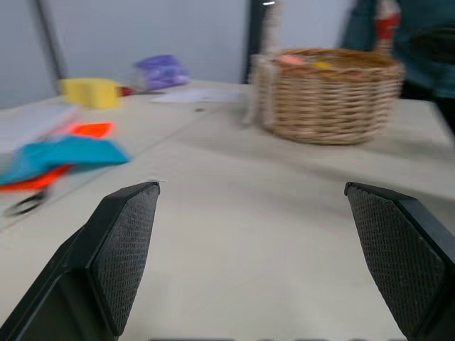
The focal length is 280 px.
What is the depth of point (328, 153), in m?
0.367
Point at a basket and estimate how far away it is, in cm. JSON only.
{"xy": [328, 91], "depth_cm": 35.6}
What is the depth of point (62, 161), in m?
0.308
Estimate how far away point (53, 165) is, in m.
0.314
